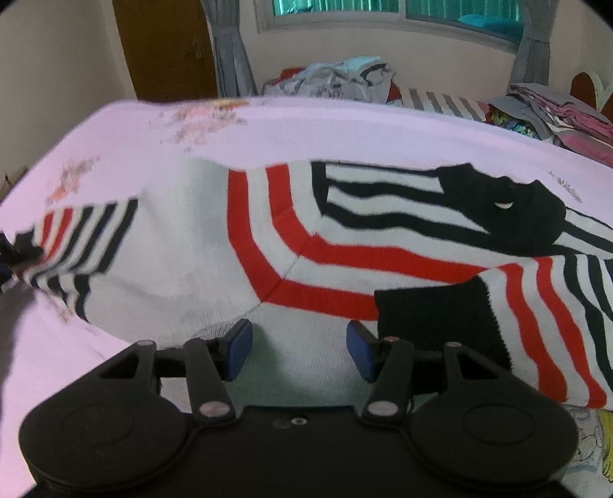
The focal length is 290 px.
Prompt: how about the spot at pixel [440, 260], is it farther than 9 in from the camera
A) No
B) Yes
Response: A) No

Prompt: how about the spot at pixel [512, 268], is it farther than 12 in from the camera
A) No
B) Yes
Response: A) No

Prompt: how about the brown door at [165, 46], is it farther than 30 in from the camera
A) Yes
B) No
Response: A) Yes

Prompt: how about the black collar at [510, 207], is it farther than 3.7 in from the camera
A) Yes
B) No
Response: A) Yes

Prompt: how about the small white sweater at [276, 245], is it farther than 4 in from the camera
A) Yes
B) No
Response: A) Yes

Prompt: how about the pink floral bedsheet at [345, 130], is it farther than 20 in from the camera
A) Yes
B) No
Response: B) No

